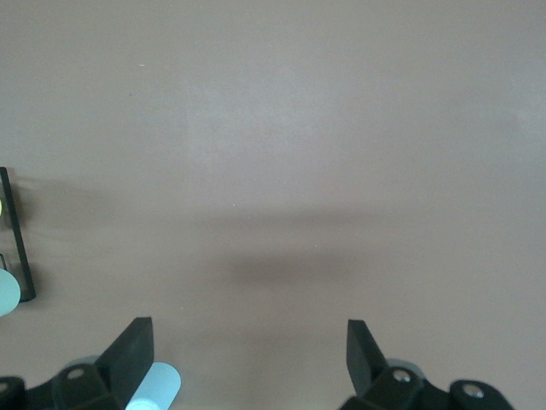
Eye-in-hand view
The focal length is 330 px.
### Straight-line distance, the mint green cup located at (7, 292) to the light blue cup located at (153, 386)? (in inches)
roughly 10.3 inches

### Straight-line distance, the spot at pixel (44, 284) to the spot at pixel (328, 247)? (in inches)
roughly 19.2 inches

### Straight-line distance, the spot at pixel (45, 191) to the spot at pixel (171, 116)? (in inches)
roughly 9.5 inches

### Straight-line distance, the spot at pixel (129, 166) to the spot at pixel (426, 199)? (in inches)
roughly 19.5 inches

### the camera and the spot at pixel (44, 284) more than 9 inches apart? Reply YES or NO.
YES

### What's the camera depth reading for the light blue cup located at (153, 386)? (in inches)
Close to 21.0 inches.

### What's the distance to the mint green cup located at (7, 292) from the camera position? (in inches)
Looks like 18.7 inches.

